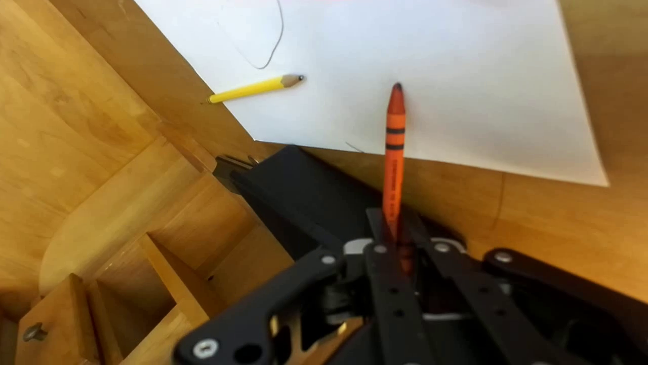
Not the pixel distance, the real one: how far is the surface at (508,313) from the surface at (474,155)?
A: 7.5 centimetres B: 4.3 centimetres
A
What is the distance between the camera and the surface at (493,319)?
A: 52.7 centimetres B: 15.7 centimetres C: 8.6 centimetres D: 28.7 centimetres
C
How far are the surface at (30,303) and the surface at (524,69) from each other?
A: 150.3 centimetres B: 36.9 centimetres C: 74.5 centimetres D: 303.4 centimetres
C
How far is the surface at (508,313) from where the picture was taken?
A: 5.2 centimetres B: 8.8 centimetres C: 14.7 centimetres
B
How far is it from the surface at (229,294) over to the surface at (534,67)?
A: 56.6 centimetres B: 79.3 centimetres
A
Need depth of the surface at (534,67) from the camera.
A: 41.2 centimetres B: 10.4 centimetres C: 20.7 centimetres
B
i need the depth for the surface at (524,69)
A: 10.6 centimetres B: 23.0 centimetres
A
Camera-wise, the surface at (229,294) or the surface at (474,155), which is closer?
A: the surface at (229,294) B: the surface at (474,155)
B
